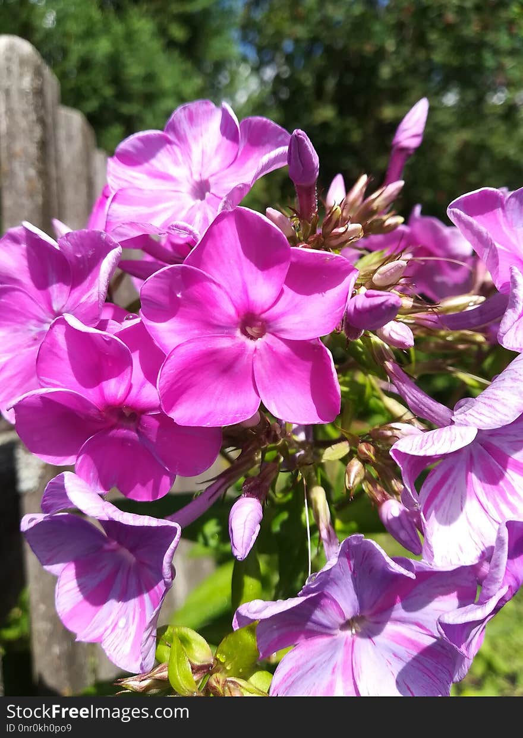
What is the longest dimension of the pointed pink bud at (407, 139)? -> 1.8 centimeters
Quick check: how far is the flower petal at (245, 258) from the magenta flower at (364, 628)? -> 5.6 centimeters
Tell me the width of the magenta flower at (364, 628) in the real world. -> 3.1 centimeters
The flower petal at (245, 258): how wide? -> 1.4 centimeters
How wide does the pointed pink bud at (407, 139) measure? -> 0.5 centimeters
